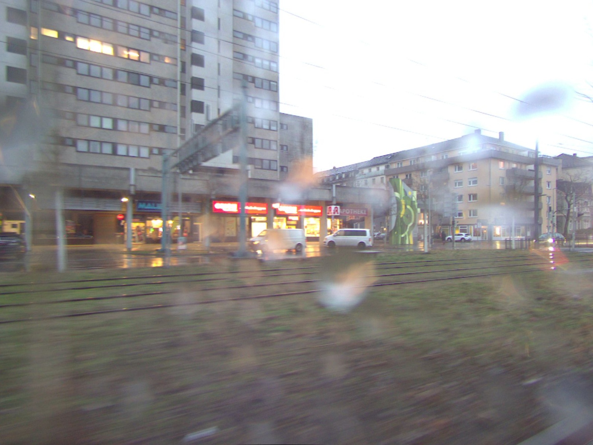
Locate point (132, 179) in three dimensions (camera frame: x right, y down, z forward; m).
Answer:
(-13.96, -3.51, 30.48)

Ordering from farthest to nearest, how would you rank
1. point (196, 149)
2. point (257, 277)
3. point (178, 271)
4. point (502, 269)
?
point (196, 149) > point (502, 269) > point (178, 271) > point (257, 277)

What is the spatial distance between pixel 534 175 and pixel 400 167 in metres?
24.7

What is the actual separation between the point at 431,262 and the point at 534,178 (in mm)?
69964

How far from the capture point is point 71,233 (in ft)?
112

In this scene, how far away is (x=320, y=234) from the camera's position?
43615mm

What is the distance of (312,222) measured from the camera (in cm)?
5680

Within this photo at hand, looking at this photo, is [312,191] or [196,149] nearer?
[196,149]

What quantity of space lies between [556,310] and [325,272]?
6.24 m

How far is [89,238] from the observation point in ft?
114

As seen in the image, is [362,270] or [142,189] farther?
[142,189]

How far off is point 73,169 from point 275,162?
1147 inches

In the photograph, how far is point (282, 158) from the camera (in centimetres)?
6260

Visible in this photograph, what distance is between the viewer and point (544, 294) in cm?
812

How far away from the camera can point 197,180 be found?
110 feet

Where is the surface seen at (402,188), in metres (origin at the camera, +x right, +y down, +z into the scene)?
(13.95, -4.26, 49.00)

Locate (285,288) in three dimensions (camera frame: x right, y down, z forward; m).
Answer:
(-0.27, 1.46, 8.38)

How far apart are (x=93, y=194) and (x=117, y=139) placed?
9.28 metres

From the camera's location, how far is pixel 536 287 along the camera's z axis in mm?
8818

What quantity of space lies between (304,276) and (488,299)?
15.4 ft

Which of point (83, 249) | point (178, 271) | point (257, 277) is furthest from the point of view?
point (83, 249)

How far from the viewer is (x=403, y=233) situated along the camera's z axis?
48600 millimetres

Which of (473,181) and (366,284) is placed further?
(473,181)
